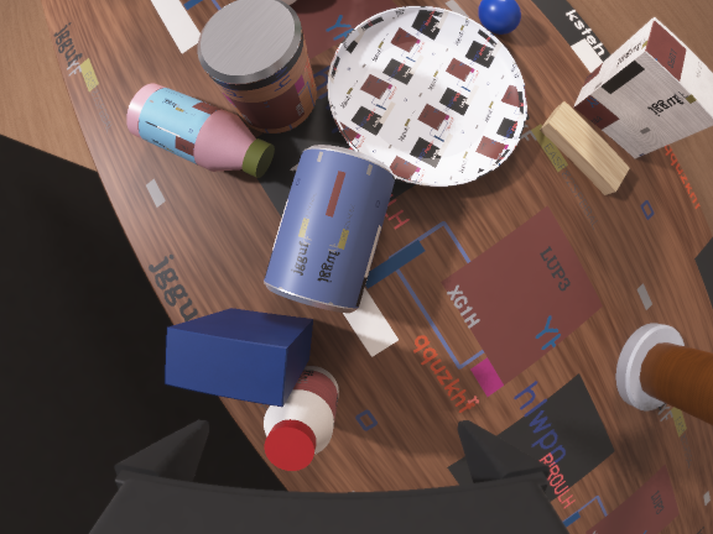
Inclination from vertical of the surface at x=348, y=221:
68 deg
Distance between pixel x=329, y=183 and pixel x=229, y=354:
12.8 centimeters
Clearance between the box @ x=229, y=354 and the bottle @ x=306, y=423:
0.6 centimeters
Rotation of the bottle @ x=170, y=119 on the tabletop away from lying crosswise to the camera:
26 deg
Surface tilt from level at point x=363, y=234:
44 deg
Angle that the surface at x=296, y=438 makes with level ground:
1 deg
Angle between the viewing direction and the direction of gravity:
0 deg
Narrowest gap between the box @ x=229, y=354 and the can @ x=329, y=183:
1.9 centimeters
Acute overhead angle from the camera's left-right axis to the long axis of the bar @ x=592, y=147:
41 deg
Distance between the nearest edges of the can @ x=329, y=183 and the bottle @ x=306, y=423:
5.8 centimeters
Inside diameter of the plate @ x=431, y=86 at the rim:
17.5 centimeters
